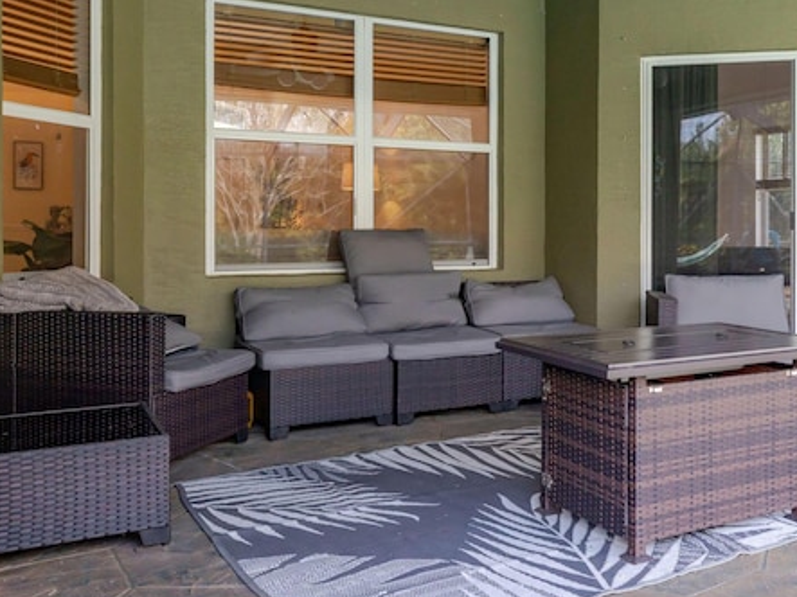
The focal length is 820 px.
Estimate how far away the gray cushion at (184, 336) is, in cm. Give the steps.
Opposite edges: (168, 318), (168, 355)
Actual span ≈ 19.5 cm
Apparent span = 355 − 318 = 37 px
Depth = focal length × actual span / apparent span = 820 × 19.5 / 37 = 432.2 cm
